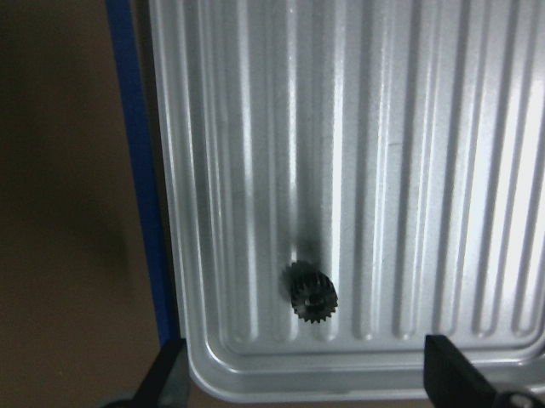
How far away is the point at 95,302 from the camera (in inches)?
7.81

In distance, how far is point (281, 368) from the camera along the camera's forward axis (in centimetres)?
20.6

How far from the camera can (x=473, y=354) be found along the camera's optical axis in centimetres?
20.5

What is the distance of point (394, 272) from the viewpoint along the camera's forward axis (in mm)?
192

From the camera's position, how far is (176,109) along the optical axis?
171 mm

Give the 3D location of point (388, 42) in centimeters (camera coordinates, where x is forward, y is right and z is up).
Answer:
(16.5, 4.8, 6.8)

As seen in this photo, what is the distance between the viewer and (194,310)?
194 mm

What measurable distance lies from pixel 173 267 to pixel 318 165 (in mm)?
86

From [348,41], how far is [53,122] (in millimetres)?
133

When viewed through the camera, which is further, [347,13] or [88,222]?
[88,222]

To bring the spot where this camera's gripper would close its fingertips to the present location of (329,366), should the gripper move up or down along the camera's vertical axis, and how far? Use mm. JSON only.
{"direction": "down", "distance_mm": 28}

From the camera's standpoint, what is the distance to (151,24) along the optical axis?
6.33 inches

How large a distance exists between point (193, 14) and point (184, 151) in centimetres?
5.7

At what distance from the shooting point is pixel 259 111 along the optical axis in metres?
0.172

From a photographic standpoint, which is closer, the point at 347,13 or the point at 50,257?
the point at 347,13

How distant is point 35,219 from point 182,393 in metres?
0.111

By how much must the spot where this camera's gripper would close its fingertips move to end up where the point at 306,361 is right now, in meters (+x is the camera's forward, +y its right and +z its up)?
(0.047, 0.005, -0.025)

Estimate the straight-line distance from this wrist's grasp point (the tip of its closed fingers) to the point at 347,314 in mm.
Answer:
46

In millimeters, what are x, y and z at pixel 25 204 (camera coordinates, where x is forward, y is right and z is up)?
(185, -116, 0)

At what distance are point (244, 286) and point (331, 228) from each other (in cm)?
5.1

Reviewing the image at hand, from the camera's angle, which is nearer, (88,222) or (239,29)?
(239,29)

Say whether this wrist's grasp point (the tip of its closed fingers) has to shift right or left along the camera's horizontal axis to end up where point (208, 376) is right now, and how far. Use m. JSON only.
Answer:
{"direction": "left", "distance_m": 0.045}

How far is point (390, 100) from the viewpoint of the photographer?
6.73 inches

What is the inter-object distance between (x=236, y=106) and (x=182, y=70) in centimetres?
2.7

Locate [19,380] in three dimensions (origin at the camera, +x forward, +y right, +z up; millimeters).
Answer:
(211, -137, -95)
